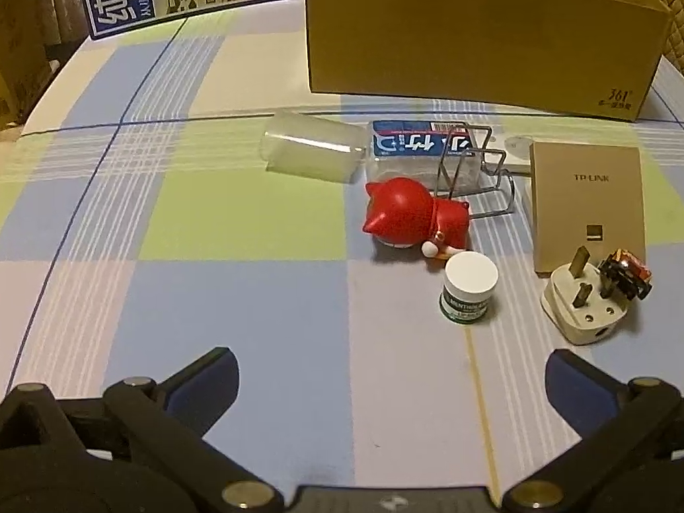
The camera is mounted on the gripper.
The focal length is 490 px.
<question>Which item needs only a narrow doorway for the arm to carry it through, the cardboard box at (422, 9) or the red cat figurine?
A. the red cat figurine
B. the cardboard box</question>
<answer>A</answer>
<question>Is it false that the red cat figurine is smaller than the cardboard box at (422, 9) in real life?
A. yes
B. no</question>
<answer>B</answer>
